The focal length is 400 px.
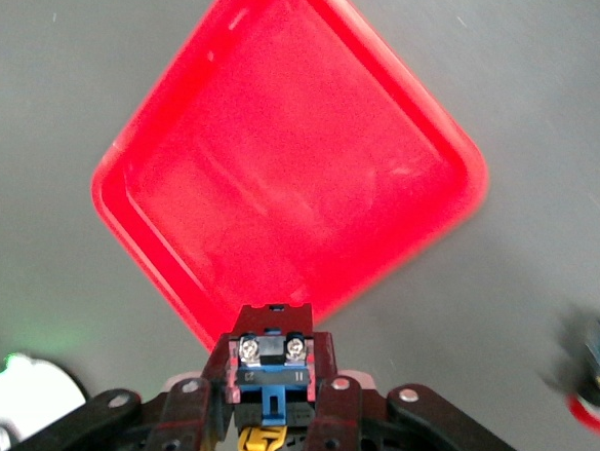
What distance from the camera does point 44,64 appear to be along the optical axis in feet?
1.475

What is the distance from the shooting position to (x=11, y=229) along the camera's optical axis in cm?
54.1

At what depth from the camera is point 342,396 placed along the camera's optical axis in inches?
4.40

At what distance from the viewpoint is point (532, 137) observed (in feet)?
0.982

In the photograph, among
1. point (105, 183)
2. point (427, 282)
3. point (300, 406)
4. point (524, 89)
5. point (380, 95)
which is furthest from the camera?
point (105, 183)

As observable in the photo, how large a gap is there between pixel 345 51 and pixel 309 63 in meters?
0.033

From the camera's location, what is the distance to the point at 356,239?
368 millimetres

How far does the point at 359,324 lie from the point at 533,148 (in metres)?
0.216

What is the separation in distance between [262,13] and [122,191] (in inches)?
9.61

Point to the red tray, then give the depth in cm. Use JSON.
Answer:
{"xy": [278, 177], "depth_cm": 38.1}

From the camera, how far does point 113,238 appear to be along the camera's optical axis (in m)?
0.479

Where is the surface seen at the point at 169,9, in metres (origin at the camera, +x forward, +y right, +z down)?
(0.379, -0.126, -0.208)

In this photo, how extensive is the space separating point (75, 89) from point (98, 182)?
11.4 centimetres

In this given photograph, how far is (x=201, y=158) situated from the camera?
0.405m

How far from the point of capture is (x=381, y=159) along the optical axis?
1.124ft

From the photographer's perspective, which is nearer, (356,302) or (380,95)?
(380,95)

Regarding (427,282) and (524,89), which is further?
(427,282)

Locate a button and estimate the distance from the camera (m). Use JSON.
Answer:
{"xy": [268, 367], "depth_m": 0.127}

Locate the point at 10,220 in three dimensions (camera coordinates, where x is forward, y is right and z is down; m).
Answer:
(0.537, -0.393, -0.007)
